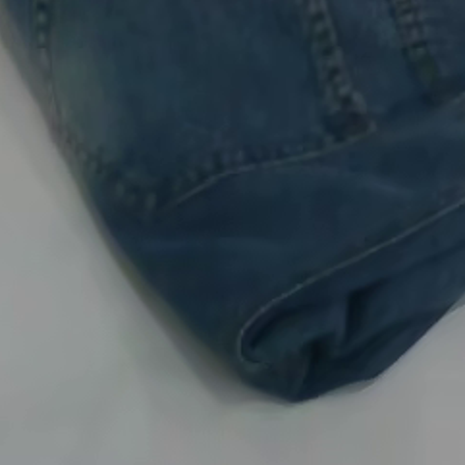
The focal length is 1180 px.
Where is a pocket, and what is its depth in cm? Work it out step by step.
Position in the image: (193, 64)
Edge pixels: (52, 100), (326, 2)
Size in the image = sqrt((326 - 52)**2 + (100 - 2)**2) = 291 px
Physical size ~ 12.4 cm
Distance from the camera = focal length * physical size / size in the image = 1180 * 12.4 / 291 = 50.3 cm
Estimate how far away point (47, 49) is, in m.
0.51
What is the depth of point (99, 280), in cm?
49.7
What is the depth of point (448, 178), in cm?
47.6
